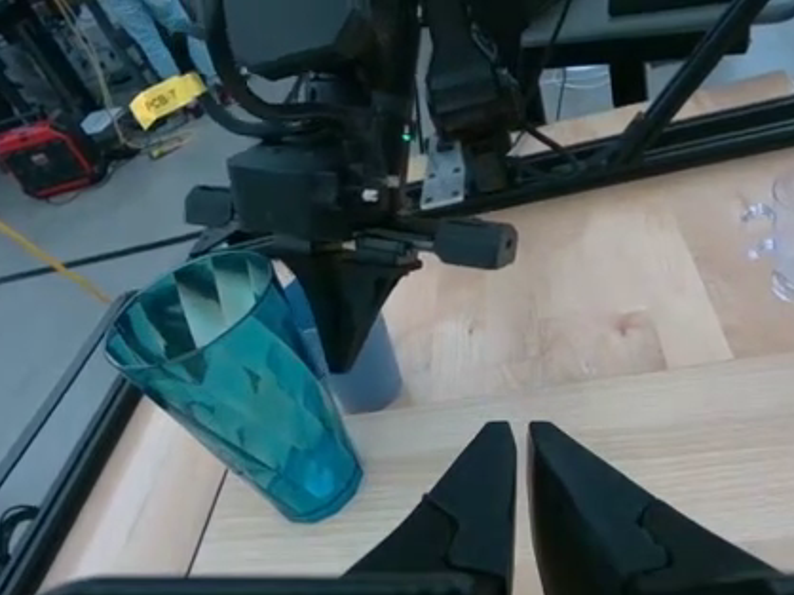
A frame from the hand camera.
Keeping the tall teal translucent faceted tumbler @ (242, 386) visible while masking the wooden worktop @ (614, 284), from which side of the image should a card slide in: left or right? Format: JSON
Answer:
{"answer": "right"}
Does dragging the wooden worktop @ (614, 284) leftward take it away from the middle of the image? Format: JSON
Answer:
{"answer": "no"}
Were the two exactly the same model, which would appear bigger in this gripper's view, the wooden worktop @ (614, 284) or the tall teal translucent faceted tumbler @ (242, 386)? Format: JSON
Answer:
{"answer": "the tall teal translucent faceted tumbler"}
